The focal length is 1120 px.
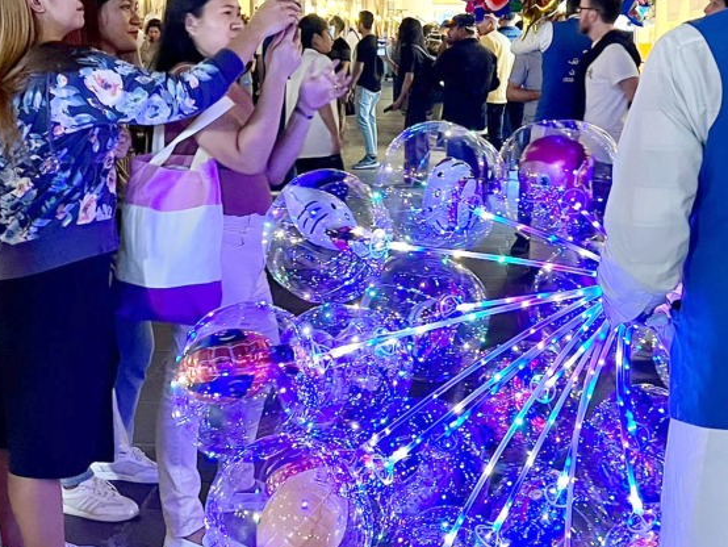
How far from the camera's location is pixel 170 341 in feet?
18.7

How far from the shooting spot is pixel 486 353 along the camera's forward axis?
8.70 feet

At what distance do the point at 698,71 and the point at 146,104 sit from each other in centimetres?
139

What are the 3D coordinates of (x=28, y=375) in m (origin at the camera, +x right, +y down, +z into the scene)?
(-0.79, 0.24, 2.72)

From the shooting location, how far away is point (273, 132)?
2.89 m

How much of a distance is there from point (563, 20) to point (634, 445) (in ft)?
11.1

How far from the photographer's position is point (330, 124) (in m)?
6.29

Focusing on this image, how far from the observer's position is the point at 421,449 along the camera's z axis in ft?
8.60

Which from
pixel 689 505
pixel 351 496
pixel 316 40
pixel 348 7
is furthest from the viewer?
pixel 348 7

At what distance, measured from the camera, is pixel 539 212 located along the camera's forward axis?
2.77m

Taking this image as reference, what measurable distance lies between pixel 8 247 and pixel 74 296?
7.4 inches

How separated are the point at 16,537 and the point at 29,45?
1366 millimetres

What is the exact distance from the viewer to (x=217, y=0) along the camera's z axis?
2.94 meters

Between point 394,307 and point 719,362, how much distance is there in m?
1.09

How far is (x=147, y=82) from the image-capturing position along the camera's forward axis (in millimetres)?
2578

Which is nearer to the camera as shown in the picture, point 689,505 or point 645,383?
point 689,505

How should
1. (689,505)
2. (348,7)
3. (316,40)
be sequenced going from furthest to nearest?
(348,7)
(316,40)
(689,505)

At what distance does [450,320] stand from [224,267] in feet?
2.71

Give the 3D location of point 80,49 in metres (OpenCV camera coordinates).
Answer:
(-0.65, -0.52, 2.58)

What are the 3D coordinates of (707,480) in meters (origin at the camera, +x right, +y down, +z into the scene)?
(0.53, 0.32, 1.75)

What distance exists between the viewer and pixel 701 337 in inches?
68.4

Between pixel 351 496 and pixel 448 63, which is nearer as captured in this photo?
pixel 351 496

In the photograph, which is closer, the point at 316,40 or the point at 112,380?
the point at 112,380
